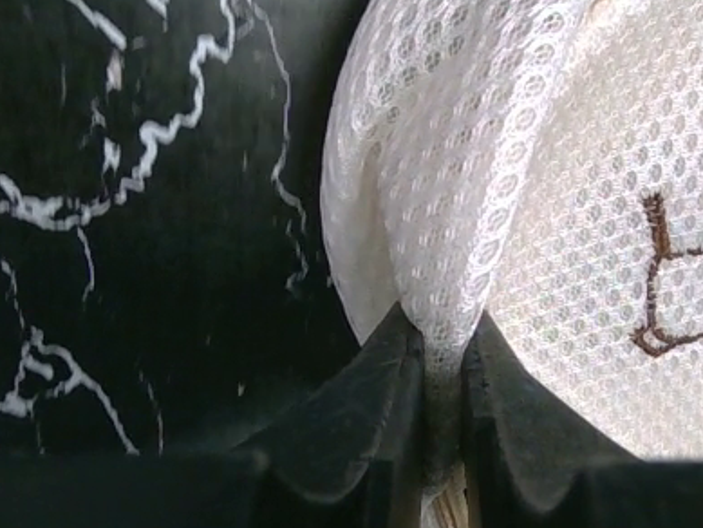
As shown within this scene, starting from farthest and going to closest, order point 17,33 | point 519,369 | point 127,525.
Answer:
point 17,33 → point 519,369 → point 127,525

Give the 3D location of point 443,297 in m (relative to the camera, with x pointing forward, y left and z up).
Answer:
(0.118, -0.014, -0.005)

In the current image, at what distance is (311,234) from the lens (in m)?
0.159

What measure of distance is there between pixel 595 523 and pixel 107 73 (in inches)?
5.06

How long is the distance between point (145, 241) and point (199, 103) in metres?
0.028

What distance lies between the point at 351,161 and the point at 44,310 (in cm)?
6.4

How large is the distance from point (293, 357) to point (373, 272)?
0.122 feet

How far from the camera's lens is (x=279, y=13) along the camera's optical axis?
0.470 ft

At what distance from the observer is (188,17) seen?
5.51 inches

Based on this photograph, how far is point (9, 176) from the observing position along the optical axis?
142 millimetres

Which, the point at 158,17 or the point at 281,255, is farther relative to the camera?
the point at 281,255

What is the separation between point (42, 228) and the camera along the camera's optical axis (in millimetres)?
147

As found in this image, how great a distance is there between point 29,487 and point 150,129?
11.7 cm

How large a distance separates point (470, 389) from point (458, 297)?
0.018 meters

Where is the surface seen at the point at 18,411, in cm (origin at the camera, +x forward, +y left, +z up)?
(15.7, 6.2, -2.8)

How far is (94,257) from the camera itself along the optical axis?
0.494ft

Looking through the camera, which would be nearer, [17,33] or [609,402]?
[17,33]

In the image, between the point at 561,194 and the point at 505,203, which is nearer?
the point at 505,203

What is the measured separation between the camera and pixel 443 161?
4.56 inches

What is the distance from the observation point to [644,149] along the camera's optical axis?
0.138 meters

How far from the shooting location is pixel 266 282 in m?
0.160

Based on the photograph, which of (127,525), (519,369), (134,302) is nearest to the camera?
(127,525)

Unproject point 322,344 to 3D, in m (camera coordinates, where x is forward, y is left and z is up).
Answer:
(0.168, 0.005, -0.017)
